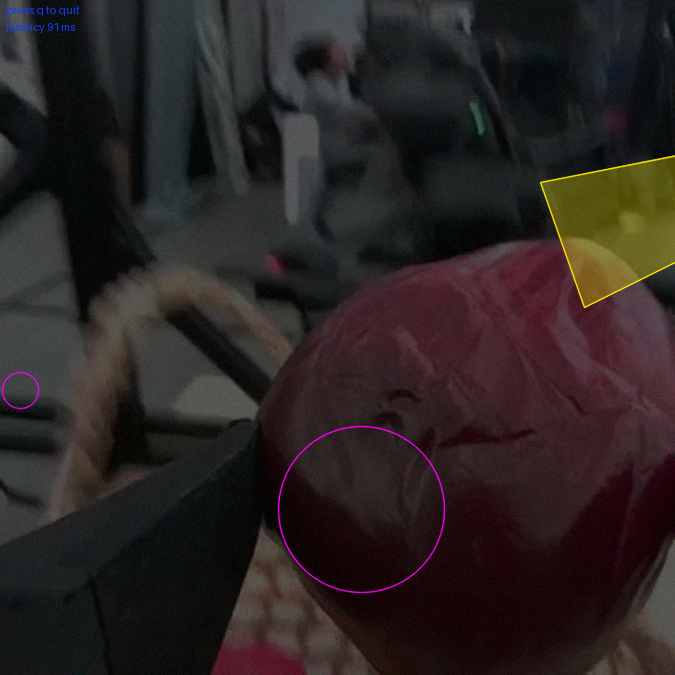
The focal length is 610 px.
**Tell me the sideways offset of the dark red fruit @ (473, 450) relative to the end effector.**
0.4 cm to the left

